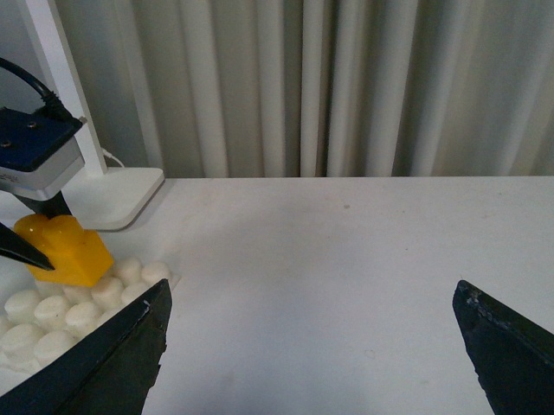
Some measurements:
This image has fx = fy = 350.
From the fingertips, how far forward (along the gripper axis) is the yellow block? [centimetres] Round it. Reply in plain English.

13 cm ahead.

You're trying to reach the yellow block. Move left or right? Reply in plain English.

Pretty sure it's left.

